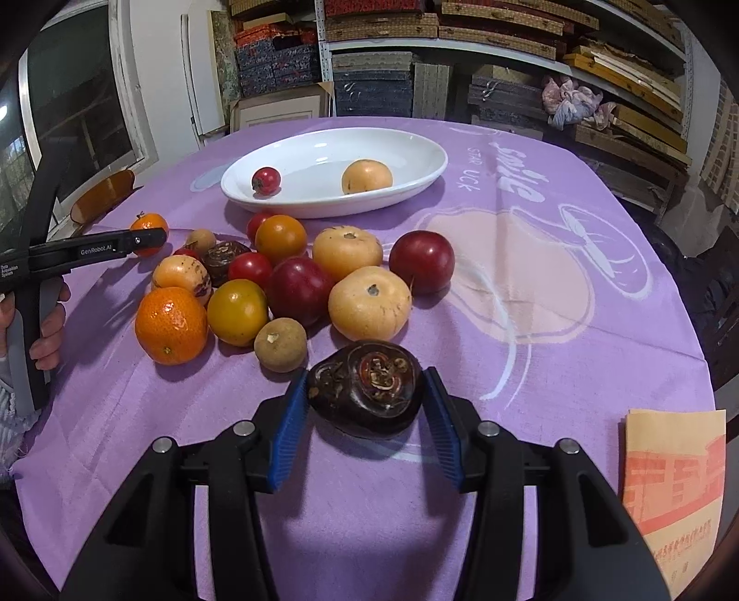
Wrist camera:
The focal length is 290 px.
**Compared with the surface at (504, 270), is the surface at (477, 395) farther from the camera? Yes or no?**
no

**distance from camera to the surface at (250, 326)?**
0.143 m, roughly.

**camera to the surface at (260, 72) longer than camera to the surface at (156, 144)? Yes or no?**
yes

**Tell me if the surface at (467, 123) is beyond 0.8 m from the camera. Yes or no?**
yes

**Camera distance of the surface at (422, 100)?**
It's roughly 1.070 m from the lens.

